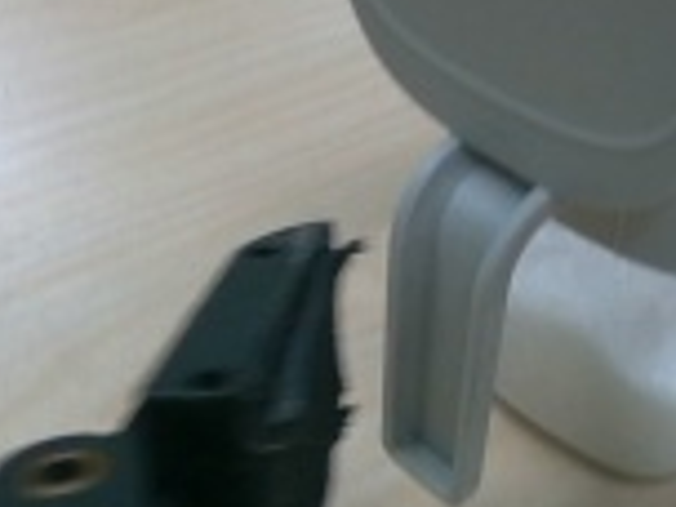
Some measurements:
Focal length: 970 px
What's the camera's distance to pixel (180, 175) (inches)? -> I'd say 11.7 in.
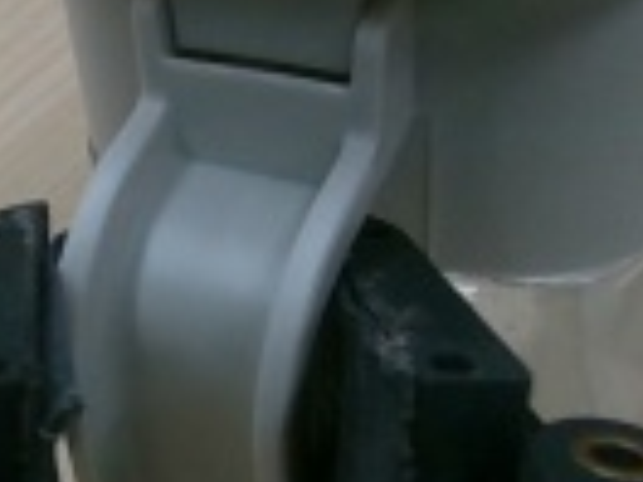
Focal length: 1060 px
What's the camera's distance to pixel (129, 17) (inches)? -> I'd say 3.3 in.
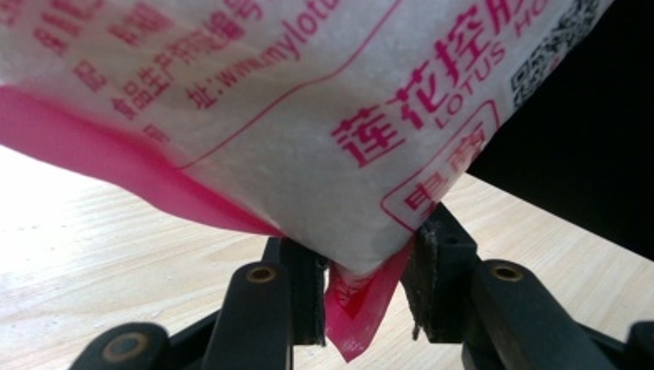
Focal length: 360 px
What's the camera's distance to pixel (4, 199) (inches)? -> I'd say 8.4 in.
